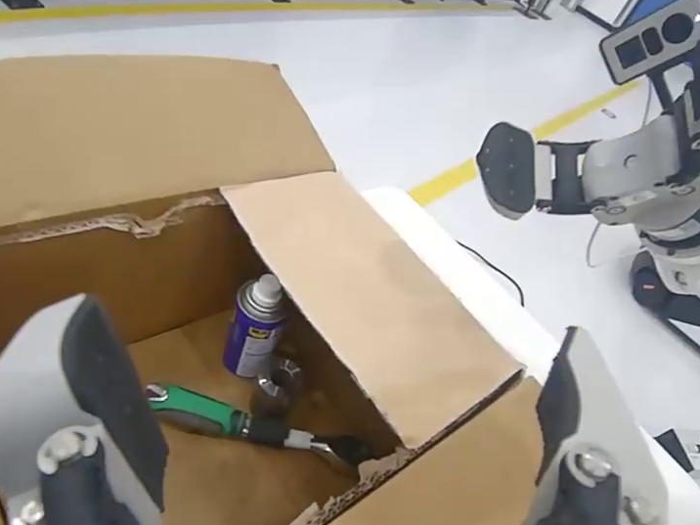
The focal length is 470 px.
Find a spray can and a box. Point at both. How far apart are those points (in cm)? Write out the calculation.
Spray can: pixel (258, 320), depth ~ 36.5 cm
Box: pixel (145, 184), depth ~ 32.0 cm
Offset across the image ~ 11.9 cm
Depth offset = 36.5 - 32.0 = 4.5 cm
Distance = sqrt(offset across the image**2 + depth offset**2) = sqrt(11.9**2 + 4.5**2) = 12.7 cm
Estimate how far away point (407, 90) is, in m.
2.497
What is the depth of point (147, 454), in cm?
10.0
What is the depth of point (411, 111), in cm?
235.8
